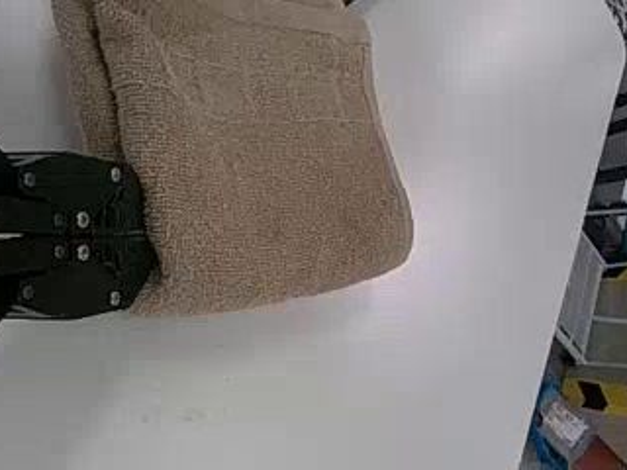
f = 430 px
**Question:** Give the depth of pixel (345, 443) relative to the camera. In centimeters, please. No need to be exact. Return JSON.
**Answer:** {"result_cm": 27}

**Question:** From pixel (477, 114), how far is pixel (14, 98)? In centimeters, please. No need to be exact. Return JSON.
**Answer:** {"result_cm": 36}

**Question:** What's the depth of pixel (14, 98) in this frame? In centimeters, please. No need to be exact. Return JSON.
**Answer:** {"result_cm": 19}

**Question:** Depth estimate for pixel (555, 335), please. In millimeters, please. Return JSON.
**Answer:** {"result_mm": 1835}

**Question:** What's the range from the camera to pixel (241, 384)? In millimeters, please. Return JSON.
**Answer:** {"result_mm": 237}

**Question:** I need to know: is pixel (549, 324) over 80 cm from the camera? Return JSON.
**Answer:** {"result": false}

